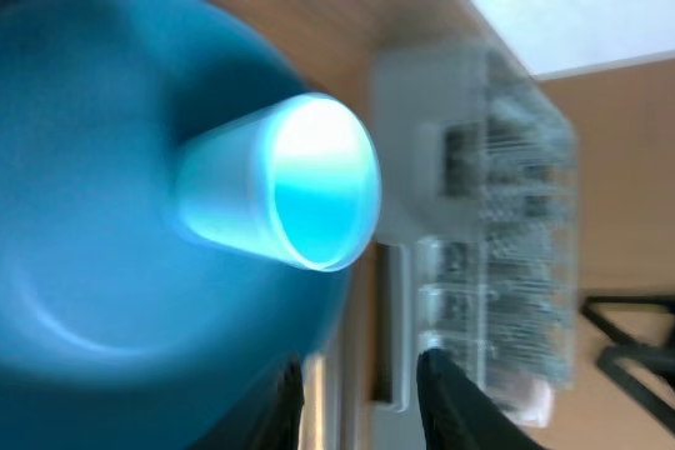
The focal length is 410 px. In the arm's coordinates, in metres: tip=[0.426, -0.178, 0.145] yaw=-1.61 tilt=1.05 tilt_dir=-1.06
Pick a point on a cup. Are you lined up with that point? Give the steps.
Cup: pixel (311, 194)
Where the gripper would land if lowered vertically: (79, 302)
Gap right in the image ≈ 0.086 m
Gap up in the image ≈ 0.051 m
Image right, in the arm's axes = (cos(yaw), sin(yaw)) = (cos(-1.61), sin(-1.61)) = (-0.039, -0.999)
Image up, in the arm's axes = (-sin(yaw), cos(yaw)) = (0.999, -0.039)
Move = gap right × image right + gap up × image up = 0.086 × (-0.039, -0.999) + 0.051 × (0.999, -0.039) = (0.048, -0.088) m
New position = tip + move = (0.426, -0.178) + (0.048, -0.088) = (0.474, -0.266) m
Distance to move = √(0.048² + (-0.088)²) = 0.100 m
Lined up (within 0.02 m)? 0.100 ≥ 0.02, so no
